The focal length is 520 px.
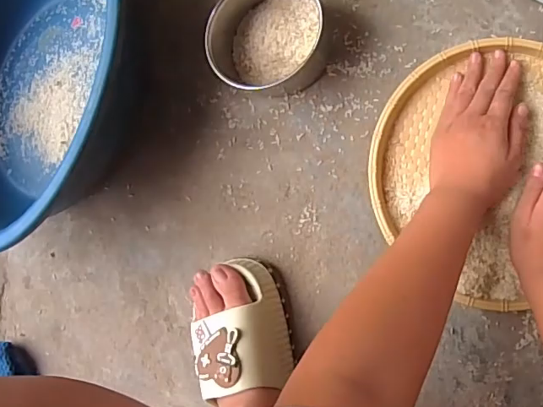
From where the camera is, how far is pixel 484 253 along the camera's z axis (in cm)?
47.7

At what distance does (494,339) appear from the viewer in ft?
1.581

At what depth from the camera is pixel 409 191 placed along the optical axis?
1.657ft

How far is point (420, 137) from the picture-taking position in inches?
19.94

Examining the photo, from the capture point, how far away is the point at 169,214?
2.002 ft

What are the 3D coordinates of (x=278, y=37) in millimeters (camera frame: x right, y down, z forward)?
(1, -177, 544)

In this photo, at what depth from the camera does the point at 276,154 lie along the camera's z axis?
22.22 inches

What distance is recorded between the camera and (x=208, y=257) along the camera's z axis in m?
0.590

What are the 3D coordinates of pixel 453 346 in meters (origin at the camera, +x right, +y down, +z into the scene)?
(0.184, 0.147, 0.496)

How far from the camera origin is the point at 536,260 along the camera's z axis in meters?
0.413

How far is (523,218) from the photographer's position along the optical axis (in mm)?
433
